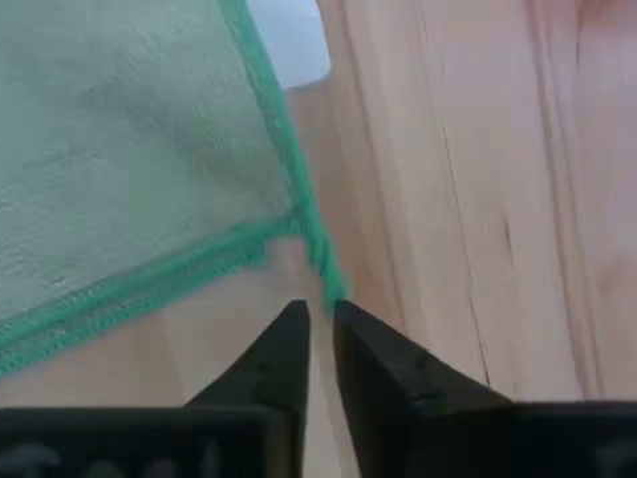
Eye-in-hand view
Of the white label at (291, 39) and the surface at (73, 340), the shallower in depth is the surface at (73, 340).
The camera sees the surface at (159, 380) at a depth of 4.8 inches.
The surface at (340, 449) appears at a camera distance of 5.8 inches.
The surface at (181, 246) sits 4.9 inches from the camera.
